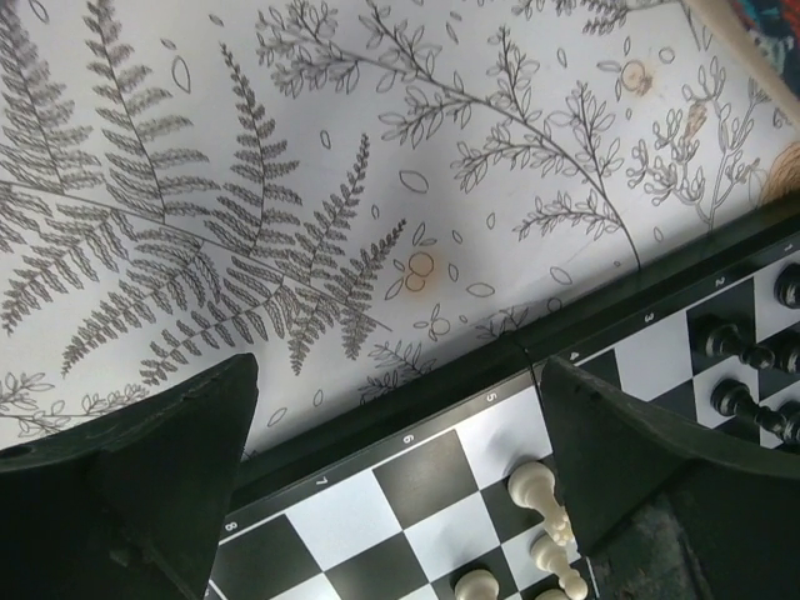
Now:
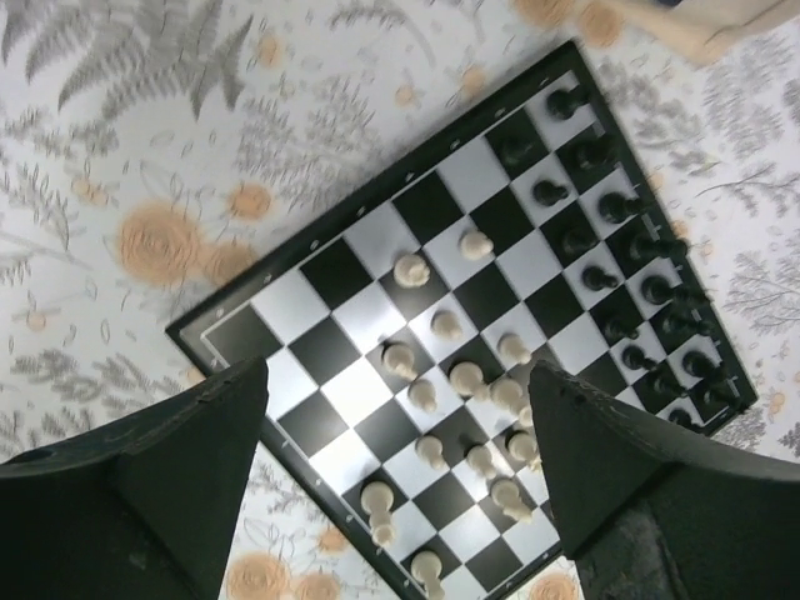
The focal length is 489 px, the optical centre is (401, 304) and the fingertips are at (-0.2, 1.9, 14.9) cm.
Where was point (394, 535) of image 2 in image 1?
out of view
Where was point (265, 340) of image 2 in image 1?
out of view
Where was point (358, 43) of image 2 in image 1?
[553, 256]
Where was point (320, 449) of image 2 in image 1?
out of view
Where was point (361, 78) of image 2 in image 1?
[545, 305]
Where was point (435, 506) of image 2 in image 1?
out of view
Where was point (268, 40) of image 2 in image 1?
[421, 261]
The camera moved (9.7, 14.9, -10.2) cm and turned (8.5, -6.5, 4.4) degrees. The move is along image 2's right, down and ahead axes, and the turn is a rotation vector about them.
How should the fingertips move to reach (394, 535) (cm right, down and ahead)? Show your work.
In image 1: out of view, so can't triangulate
Estimated depth ≈ 26.3 cm
Right of the camera = (x - centre x) * depth / focal length = (394 - 401) * 26.3 / 489 = -0.4 cm
Down from the camera = (y - centre y) * depth / focal length = (535 - 304) * 26.3 / 489 = 12.4 cm
From the fingertips = (right, down, depth) - fingertips = (-0.4, 12.4, 26.3) - (-0.2, 1.9, 14.9) = (-0.2, 10.5, 11.4) cm
Is that point where the fingertips would close? no
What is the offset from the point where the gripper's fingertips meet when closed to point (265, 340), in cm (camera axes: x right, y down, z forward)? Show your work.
In image 1: out of view, so can't triangulate
Estimated depth ≈ 27.1 cm
Right of the camera = (x - centre x) * depth / focal length = (265 - 401) * 27.1 / 489 = -7.5 cm
Down from the camera = (y - centre y) * depth / focal length = (340 - 304) * 27.1 / 489 = 2.0 cm
From the fingertips = (right, down, depth) - fingertips = (-7.5, 2.0, 27.1) - (-0.2, 1.9, 14.9) = (-7.3, 0.1, 12.2) cm
Is that point where the fingertips would close? no
